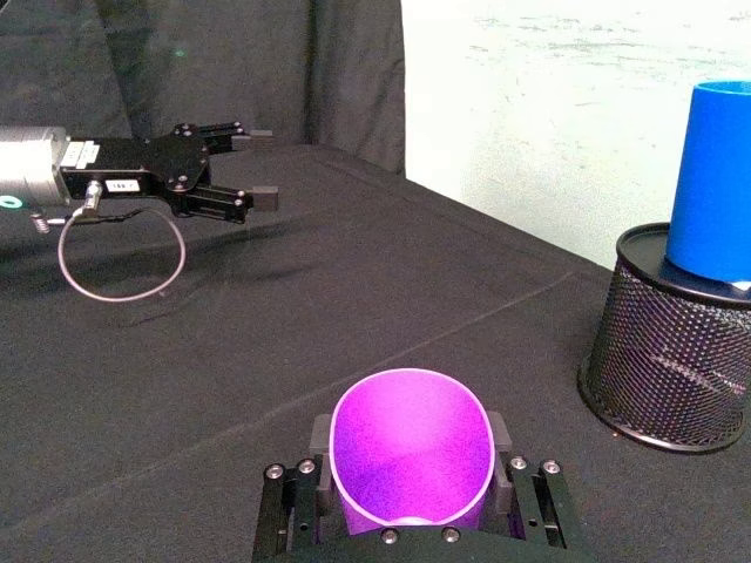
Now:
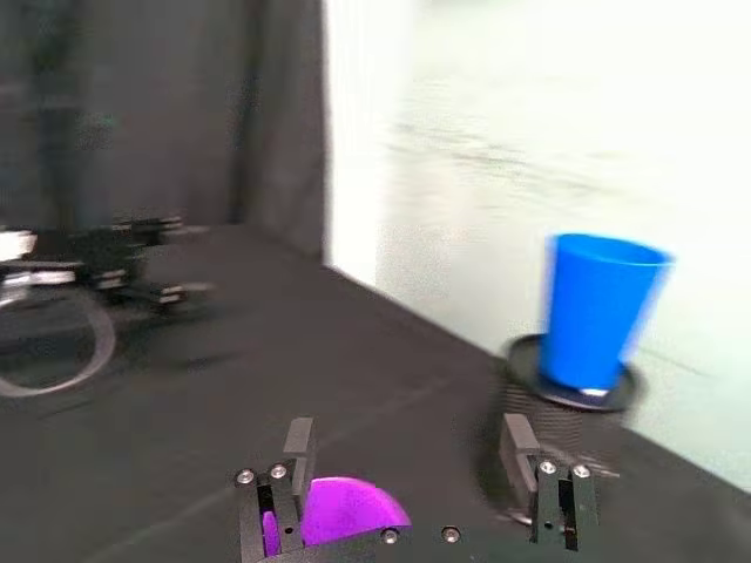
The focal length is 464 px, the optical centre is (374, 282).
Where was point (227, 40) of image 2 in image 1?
out of view
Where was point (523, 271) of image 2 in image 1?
[629, 176]
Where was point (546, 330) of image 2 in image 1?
[673, 210]
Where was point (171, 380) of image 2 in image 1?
[248, 292]
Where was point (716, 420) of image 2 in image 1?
out of view
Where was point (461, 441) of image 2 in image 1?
[557, 353]
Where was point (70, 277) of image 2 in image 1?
[139, 185]
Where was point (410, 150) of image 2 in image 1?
[494, 47]
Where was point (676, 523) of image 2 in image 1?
out of view
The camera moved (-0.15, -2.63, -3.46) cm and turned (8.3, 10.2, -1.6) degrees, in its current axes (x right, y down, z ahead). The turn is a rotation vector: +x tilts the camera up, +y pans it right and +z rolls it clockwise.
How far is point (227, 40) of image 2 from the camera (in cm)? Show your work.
In image 1: out of view, so can't triangulate
Depth by eye ≈ 76.2 cm
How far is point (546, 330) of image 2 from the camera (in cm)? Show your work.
In image 1: (673, 210)
Lens distortion: small
Without the rotation = (673, 210) rotated by (-8.3, -10.2, 1.6) degrees = (566, 288)
Parallax in y = 288 - 330 = -42 px
Pixels from centre = 288 - 282 = 6 px
Depth = (focal length × move down - pixels from centre × move ahead) / parallax = (464 × (-2.63) - 6 × (-3.46)) / (-42) = (-1220.32 - (-20.76)) / (-42) = -1199.56 / (-42) = 28.6 cm
